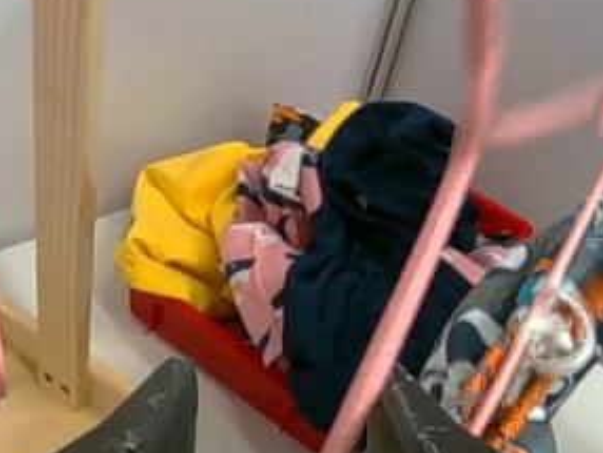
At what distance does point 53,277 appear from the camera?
666mm

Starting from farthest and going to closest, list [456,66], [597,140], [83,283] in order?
[456,66], [597,140], [83,283]

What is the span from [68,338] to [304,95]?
54.4 cm

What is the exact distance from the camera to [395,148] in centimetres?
78.9

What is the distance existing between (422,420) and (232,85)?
931mm

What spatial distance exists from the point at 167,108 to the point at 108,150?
8.5 cm

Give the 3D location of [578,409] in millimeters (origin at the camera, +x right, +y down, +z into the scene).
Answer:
(313, 208, 914)

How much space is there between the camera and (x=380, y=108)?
0.828 m

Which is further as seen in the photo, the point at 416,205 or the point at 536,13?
the point at 536,13

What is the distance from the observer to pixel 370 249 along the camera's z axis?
30.45 inches

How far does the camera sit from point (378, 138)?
811 mm

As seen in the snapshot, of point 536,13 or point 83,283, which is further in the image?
point 536,13

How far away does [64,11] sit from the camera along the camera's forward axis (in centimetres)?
51.0

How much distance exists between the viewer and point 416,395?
0.120m

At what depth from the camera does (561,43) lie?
38.76 inches

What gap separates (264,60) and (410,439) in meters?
0.954

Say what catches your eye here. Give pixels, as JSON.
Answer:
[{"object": "shorts", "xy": [599, 241]}]

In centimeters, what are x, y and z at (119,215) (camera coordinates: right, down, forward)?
(-22.3, -1.2, 99.6)
